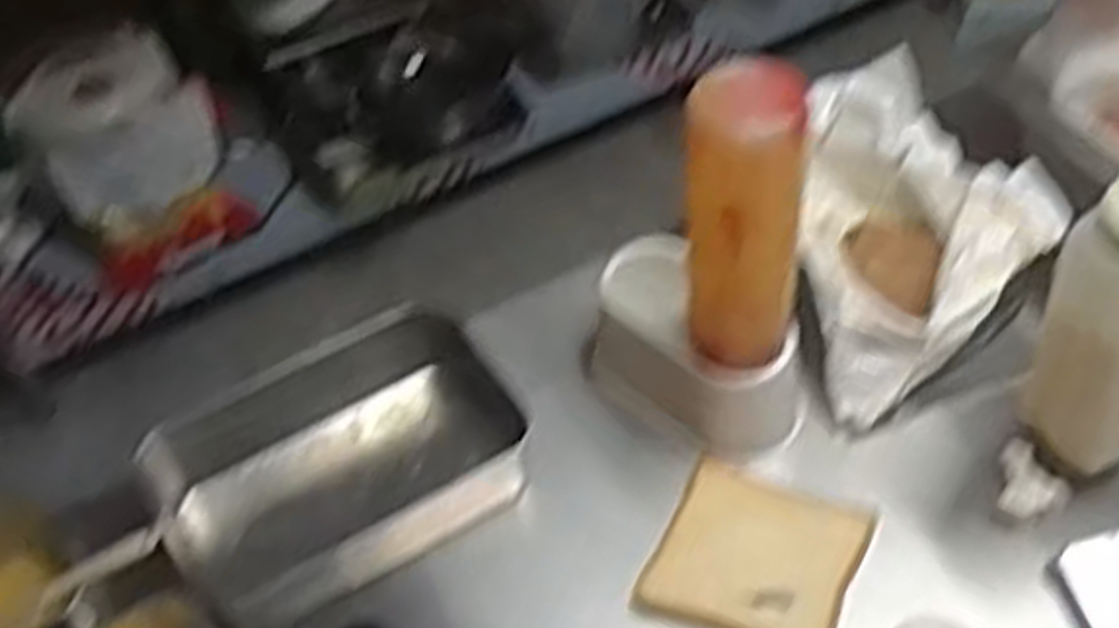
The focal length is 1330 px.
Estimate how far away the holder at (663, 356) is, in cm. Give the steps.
Edge pixels: (598, 282), (799, 423)
True size ≈ 16.8 cm
Apparent size = √((799 - 598)² + (423 - 282)²) = 246 px
Depth = focal length × true size / apparent size = 1330 × 16.8 / 246 = 90.8 cm
